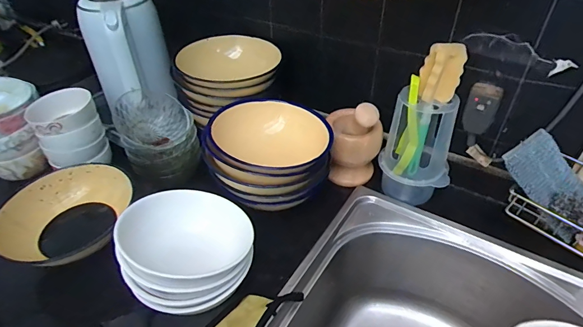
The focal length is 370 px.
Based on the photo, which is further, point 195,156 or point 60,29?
point 60,29

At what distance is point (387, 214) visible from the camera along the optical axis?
0.624 m

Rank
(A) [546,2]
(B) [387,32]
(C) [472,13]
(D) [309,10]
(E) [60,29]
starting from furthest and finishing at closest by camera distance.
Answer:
(E) [60,29], (D) [309,10], (B) [387,32], (C) [472,13], (A) [546,2]

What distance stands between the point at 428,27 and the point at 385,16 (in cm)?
6.6

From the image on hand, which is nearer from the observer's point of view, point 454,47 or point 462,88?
point 454,47

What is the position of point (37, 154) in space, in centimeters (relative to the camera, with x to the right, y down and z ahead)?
(-44.7, -1.6, 65.4)

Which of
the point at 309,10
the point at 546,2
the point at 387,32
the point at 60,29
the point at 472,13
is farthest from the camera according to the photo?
the point at 60,29

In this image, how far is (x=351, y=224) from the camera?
614 mm

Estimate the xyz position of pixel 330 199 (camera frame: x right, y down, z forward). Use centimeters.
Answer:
(7.1, 6.5, 67.7)

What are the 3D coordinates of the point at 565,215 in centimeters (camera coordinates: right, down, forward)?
(30.6, 5.9, 41.5)

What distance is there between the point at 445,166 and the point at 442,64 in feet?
0.610

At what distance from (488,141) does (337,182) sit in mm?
254

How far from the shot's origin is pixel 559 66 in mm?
494

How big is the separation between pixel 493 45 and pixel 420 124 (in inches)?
5.67

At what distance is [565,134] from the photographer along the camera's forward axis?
0.527 metres

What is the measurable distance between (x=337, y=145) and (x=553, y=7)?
0.336 metres

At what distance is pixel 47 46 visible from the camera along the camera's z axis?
1103mm

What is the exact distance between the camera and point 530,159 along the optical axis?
441mm

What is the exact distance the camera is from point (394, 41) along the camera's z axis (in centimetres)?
59.7

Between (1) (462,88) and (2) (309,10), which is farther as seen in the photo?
(2) (309,10)

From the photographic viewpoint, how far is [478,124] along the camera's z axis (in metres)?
0.562

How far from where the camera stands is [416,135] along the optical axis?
57.3 centimetres
